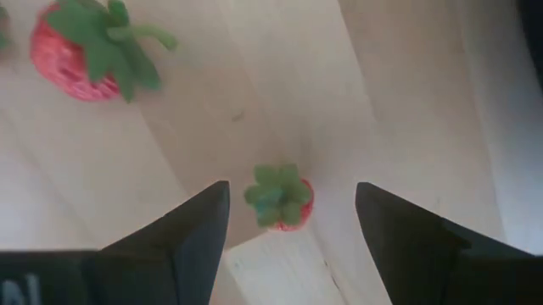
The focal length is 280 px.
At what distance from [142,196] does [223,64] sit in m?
0.067

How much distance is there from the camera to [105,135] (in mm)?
114

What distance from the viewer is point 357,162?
5.10 inches

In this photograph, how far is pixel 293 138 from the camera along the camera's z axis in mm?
124

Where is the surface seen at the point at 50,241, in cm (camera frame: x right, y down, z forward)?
(-9.8, 4.0, 12.2)

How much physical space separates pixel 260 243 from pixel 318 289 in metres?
0.042

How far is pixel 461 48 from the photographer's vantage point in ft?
0.403

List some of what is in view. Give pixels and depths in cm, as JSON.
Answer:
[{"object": "small strawberry", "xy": [282, 196], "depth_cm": 11.6}]

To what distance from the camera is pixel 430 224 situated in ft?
0.220

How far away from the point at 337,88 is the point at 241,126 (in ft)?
0.148

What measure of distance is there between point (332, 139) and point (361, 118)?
0.016 m

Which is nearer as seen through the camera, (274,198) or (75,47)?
(75,47)

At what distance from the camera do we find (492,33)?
0.123m

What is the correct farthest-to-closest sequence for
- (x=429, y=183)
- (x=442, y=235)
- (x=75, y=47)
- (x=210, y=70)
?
(x=429, y=183)
(x=210, y=70)
(x=75, y=47)
(x=442, y=235)

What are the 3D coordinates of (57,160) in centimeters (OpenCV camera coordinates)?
(-8.9, 0.3, 11.4)

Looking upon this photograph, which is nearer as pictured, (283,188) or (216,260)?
(216,260)

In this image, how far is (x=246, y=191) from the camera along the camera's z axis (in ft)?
0.412

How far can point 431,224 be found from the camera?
0.067m
